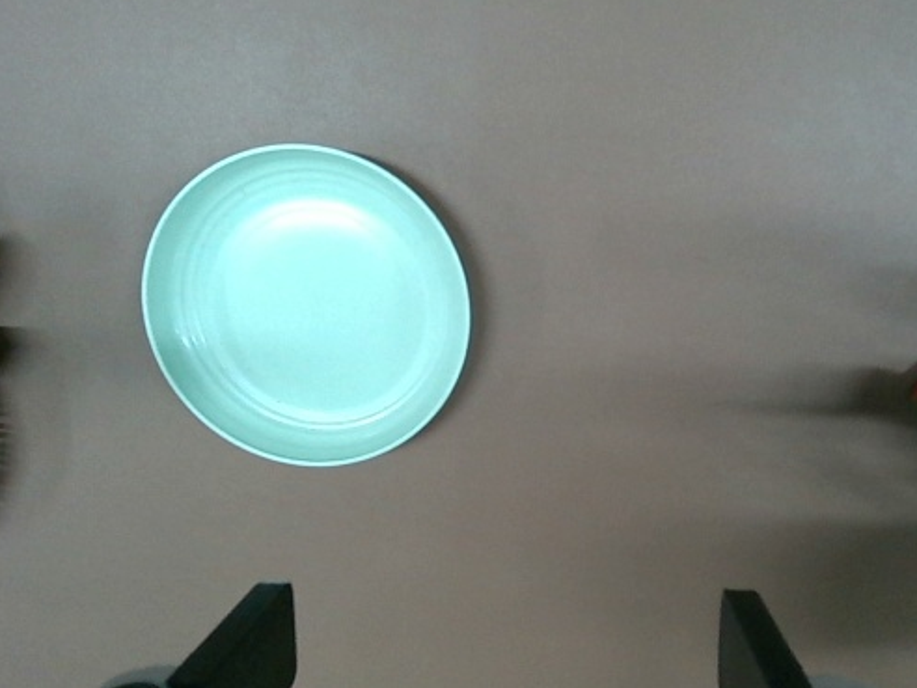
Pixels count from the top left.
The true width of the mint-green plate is 198 mm.
